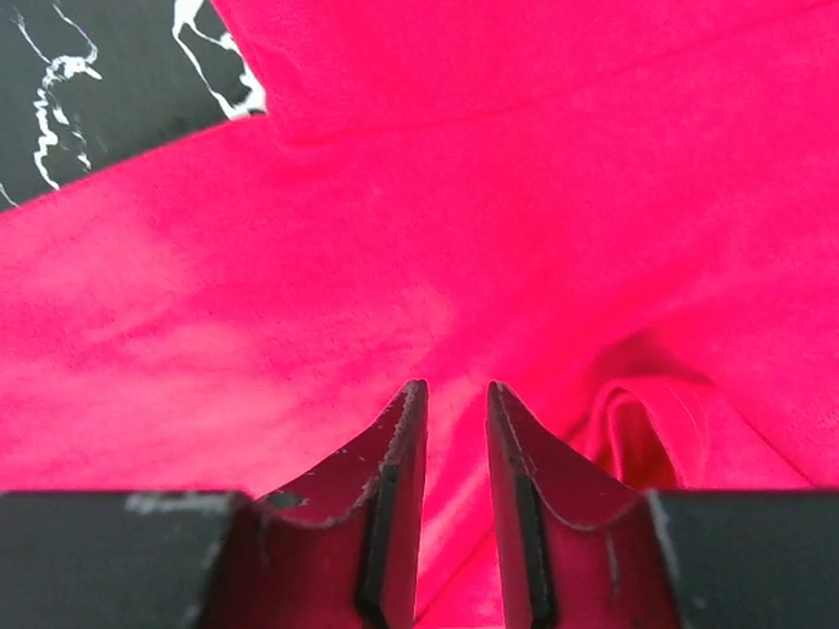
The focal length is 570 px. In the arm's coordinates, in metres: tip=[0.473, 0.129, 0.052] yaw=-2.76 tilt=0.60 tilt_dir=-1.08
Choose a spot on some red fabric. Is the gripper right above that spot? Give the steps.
Red fabric: at (617, 194)
Where the gripper would land: (462, 360)
Gap right in the picture: about 0.046 m
Gap up in the picture: about 0.050 m
Picture right, in the arm's axes = (cos(yaw), sin(yaw)) = (cos(-2.76), sin(-2.76)) = (-0.928, -0.372)
Picture up, in the arm's axes = (-sin(yaw), cos(yaw)) = (0.372, -0.928)
Move = gap right * picture right + gap up * picture up = 0.046 * (-0.928, -0.372) + 0.050 * (0.372, -0.928) = (-0.024, -0.064) m
Target = tip + move = (0.473, 0.129) + (-0.024, -0.064) = (0.449, 0.065) m
Length of the move = sqrt((-0.024)^2 + (-0.064)^2) = 0.068 m
Lined up (within 0.02 m)? 0.068 >= 0.02, so no
